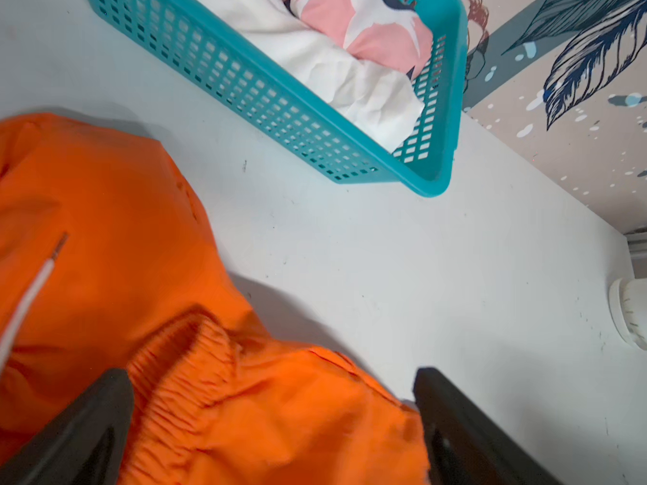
For a student exercise: find the displacement, in the gripper frame, from the fingertips to the fabric at (260, 413). I need it in centimetres. Return JSON. Positive means right and up and forward.
=> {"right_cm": -1.1, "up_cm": -13.2, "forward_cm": 7.1}
tool tip to the teal basket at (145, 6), distance please
I need it in centimetres. Return JSON.
=> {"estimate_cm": 23.4}
